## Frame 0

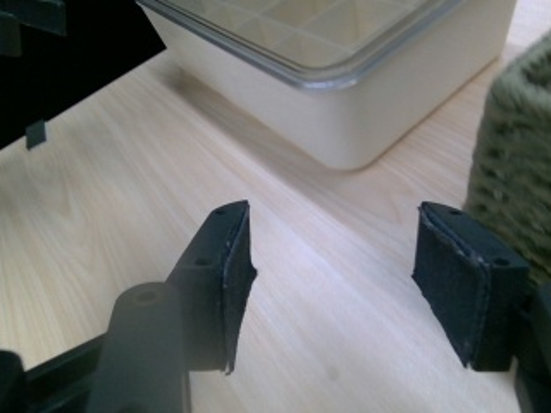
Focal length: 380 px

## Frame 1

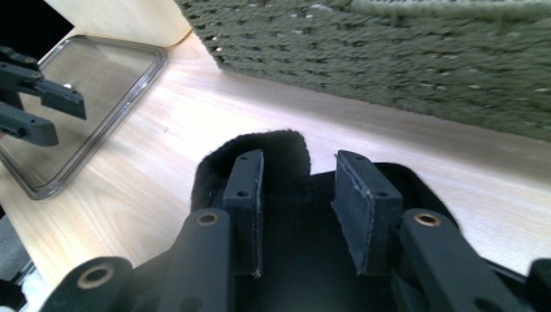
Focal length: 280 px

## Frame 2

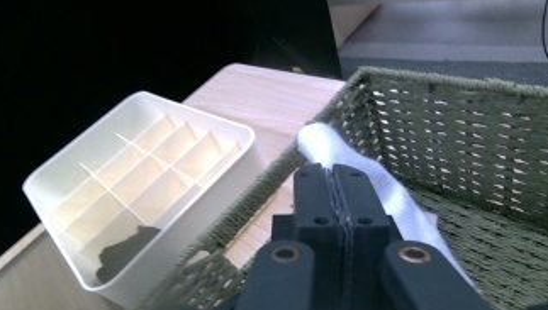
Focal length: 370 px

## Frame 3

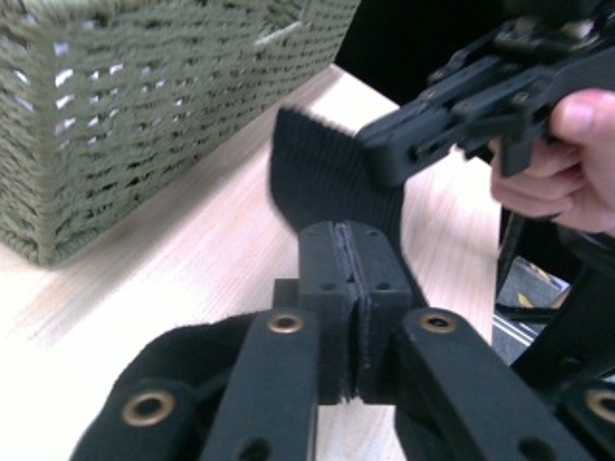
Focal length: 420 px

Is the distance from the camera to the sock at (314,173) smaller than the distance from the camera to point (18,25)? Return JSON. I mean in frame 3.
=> {"estimate": false}
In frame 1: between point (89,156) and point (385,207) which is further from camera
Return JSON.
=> {"estimate": "point (89,156)"}
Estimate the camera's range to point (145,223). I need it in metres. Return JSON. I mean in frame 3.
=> {"estimate_m": 0.222}
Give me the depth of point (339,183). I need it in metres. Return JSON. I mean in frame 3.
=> {"estimate_m": 0.180}
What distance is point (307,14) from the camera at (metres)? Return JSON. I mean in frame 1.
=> {"estimate_m": 0.157}
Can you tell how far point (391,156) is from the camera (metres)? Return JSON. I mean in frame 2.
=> {"estimate_m": 0.329}
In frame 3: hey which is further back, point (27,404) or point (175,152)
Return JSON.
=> {"estimate": "point (175,152)"}
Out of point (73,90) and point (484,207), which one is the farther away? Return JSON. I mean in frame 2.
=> {"estimate": "point (73,90)"}
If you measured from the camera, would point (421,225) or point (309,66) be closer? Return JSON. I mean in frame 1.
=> {"estimate": "point (421,225)"}
